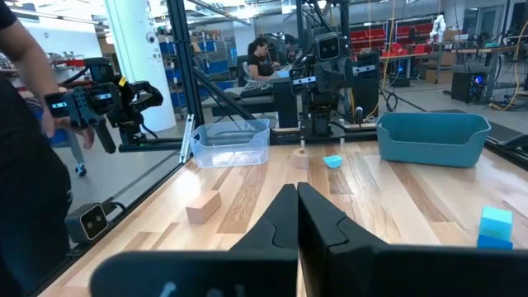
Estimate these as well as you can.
width of the plain tan wood block @ (206,205):
0.036 metres.
the dark blue block @ (484,240) vs the plain tan wood block @ (206,205) farther:
The plain tan wood block.
the plain tan wood block @ (206,205) maximum length:
0.064 metres.
